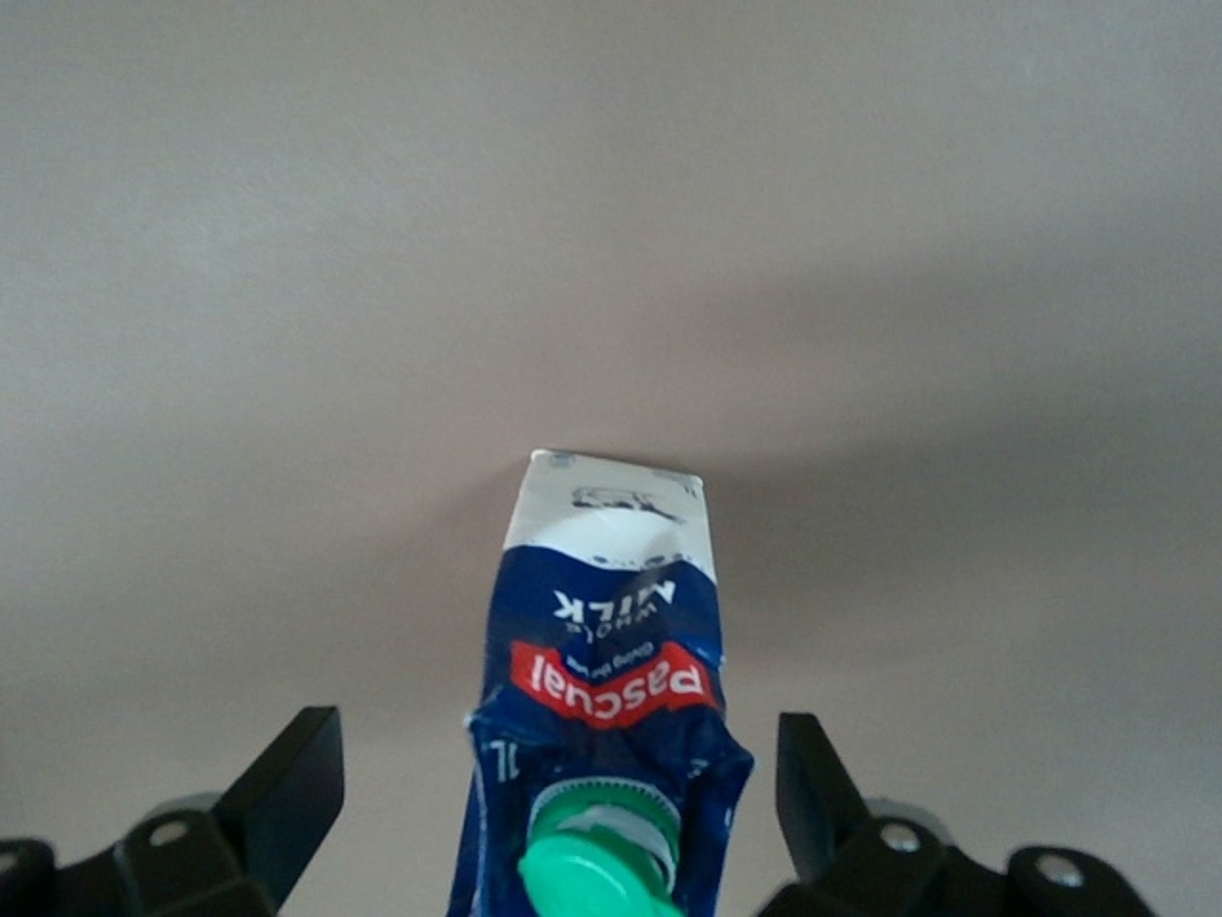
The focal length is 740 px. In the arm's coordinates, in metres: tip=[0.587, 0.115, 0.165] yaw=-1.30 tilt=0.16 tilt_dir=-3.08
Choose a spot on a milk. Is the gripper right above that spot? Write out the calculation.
Milk: pixel (611, 612)
Spot straight below the gripper: (567, 730)
Gap right in the picture ≈ 0.009 m
Gap up in the picture ≈ 0.010 m
Picture right, in the arm's axes = (cos(yaw), sin(yaw)) = (cos(-1.30), sin(-1.30)) = (0.267, -0.964)
Picture up, in the arm's axes = (-sin(yaw), cos(yaw)) = (0.964, 0.267)
Move = gap right × picture right + gap up × picture up = 0.009 × (0.267, -0.964) + 0.010 × (0.964, 0.267) = (0.012, -0.006) m
Target = tip + move = (0.587, 0.115) + (0.012, -0.006) = (0.599, 0.109) m
Distance to move = √(0.012² + (-0.006)²) = 0.013 m
Lined up (within 0.02 m)? 0.013 < 0.02, so yes
